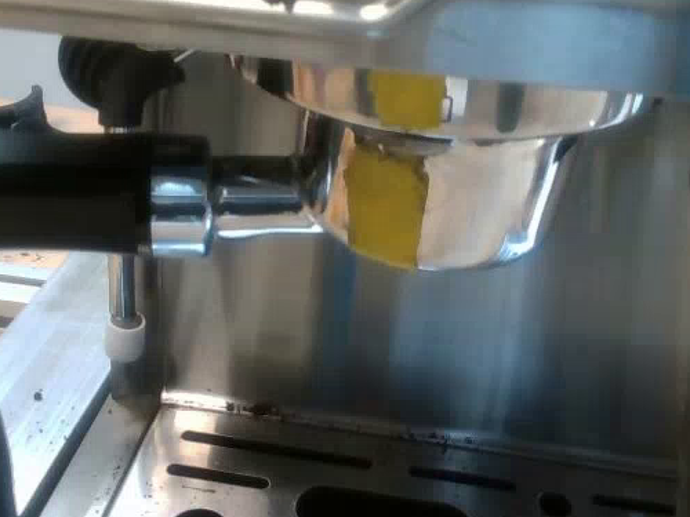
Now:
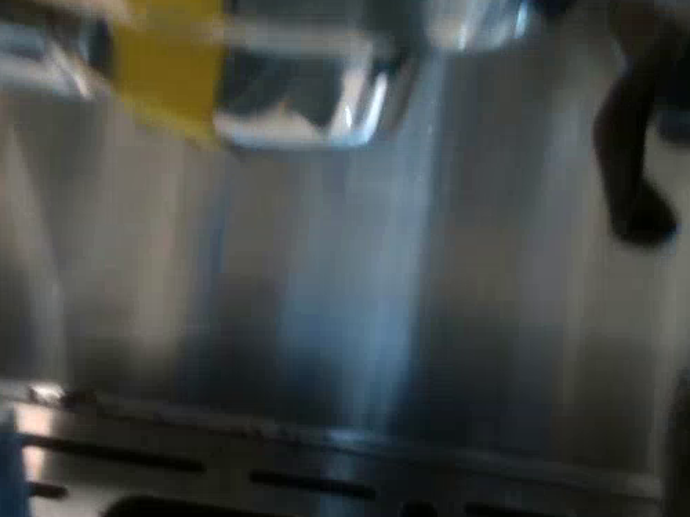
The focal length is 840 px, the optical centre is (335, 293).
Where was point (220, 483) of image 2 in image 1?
[386, 477]
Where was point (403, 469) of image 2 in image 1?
[538, 466]
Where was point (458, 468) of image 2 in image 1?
[585, 465]
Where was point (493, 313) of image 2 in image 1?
[612, 332]
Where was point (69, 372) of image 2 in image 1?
[256, 389]
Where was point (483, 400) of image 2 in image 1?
[605, 407]
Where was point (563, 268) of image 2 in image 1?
[672, 293]
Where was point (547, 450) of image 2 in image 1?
[663, 449]
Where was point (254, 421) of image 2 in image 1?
[408, 427]
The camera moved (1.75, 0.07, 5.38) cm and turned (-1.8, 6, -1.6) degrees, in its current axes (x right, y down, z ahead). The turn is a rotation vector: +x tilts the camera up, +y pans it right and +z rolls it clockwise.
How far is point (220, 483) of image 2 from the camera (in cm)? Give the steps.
Match in image 1: (386, 477)
Lens distortion: small
Corrected for the turn = (386, 477) rotated by (1.8, -6, 1.6) degrees = (293, 450)
Parallax in x = 293 − 220 = 73 px
Pixels from centre = 293 − 335 = -42 px
Depth = (focal length × move right − pixels from centre × move ahead) / parallax = (840 × 1.75 − (-42) × 5.38) / 73 = (1470 − (-225.96)) / 73 = 1695.96 / 73 = 23.2 cm
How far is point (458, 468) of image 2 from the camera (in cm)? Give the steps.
Match in image 1: (585, 465)
Lens distortion: small
Corrected for the turn = (585, 465) rotated by (1.8, -6, 1.6) degrees = (486, 439)
Parallax in y = 439 − 468 = -29 px
Pixels from centre = 439 − 293 = 146 px
Depth = (focal length × move down − pixels from centre × move ahead) / parallax = (840 × 0.07 − 146 × 5.38) / (-29) = (58.8 − 785.48) / (-29) = -726.68 / (-29) = 25.1 cm
